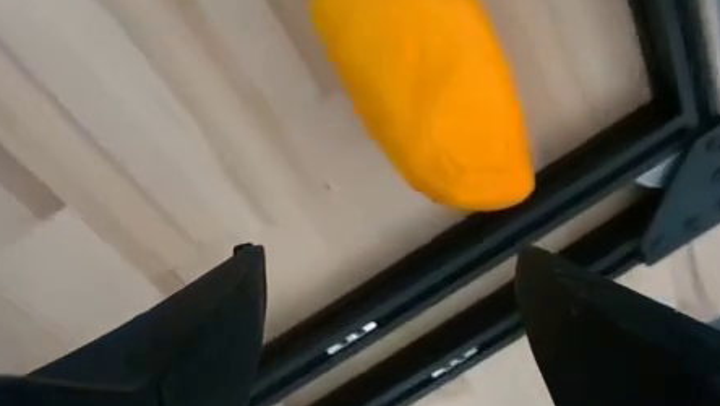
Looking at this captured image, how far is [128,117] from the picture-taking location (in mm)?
205

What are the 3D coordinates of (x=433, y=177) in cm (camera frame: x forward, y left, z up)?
(20.1, -2.8, 1.0)

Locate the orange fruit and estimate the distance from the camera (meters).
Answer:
(427, 73), 0.179 meters

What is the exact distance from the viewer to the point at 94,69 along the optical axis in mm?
193

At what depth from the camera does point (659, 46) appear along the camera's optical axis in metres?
0.238

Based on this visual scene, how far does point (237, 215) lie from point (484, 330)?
0.144m

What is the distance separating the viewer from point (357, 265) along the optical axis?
0.266 metres

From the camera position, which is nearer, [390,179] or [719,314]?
[390,179]

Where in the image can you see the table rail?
(445, 262)

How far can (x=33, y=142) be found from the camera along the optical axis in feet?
0.655

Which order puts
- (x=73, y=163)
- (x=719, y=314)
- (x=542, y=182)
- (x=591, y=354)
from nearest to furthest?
(x=591, y=354), (x=73, y=163), (x=542, y=182), (x=719, y=314)

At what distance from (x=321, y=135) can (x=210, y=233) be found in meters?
0.067

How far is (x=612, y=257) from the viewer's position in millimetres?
283

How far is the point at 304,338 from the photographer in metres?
0.265

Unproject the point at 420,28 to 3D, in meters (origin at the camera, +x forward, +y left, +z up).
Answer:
(0.174, -0.020, 0.058)

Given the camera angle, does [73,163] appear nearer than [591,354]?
No

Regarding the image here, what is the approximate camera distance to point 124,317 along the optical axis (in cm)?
24.7

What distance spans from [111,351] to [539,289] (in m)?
0.071

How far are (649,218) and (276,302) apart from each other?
19.9 centimetres
